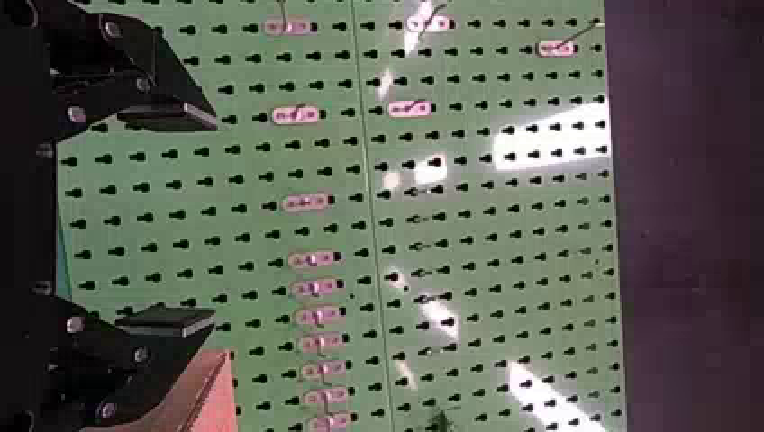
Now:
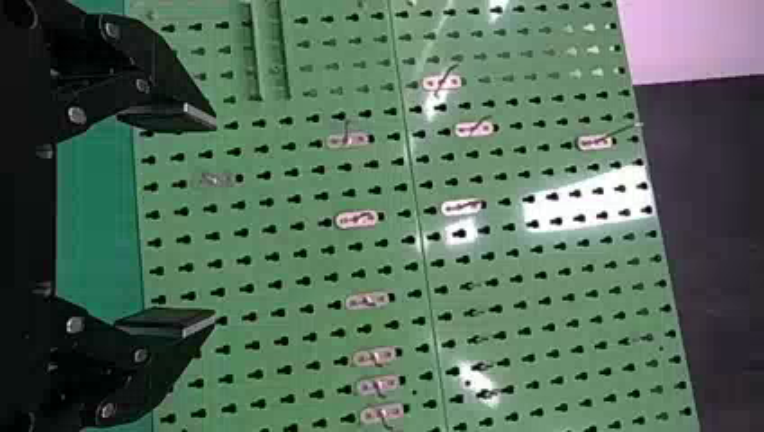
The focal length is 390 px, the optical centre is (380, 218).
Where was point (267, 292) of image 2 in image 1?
[195, 188]
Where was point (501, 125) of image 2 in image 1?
[458, 21]
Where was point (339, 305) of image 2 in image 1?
[275, 206]
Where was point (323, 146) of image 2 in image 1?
[259, 32]
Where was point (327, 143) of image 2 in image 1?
[263, 28]
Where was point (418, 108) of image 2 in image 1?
out of view
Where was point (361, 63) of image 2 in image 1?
out of view
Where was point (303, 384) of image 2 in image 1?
[234, 285]
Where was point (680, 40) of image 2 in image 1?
out of view
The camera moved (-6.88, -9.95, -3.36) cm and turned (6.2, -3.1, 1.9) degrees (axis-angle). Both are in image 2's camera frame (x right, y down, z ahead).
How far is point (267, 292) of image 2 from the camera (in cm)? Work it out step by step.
Same point in image 1: (195, 188)
Lens distortion: small
Without the rotation = (195, 188) rotated by (-6.2, 3.1, -1.9) degrees = (220, 236)
Disparity in y = 236 - 292 = -56 px
Pixels from centre = 236 - 218 = 18 px
Depth = (focal length × move down - pixels from centre × move ahead) / disparity = (390 × (-9.95) - 18 × (-3.36)) / (-56) = (-3880.5 - (-60.48)) / (-56) = -3820.02 / (-56) = 68.2 cm
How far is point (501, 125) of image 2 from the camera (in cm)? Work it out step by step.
Same point in image 1: (458, 21)
Lens distortion: small
Without the rotation = (458, 21) rotated by (-6.2, 3.1, -1.9) degrees = (470, 67)
Disparity in y = 67 - 125 = -58 px
Pixels from centre = 67 - 218 = -151 px
Depth = (focal length × move down - pixels from centre × move ahead) / disparity = (390 × (-9.95) - (-151) × (-3.36)) / (-58) = (-3880.5 - 507.36) / (-58) = -4387.86 / (-58) = 75.7 cm
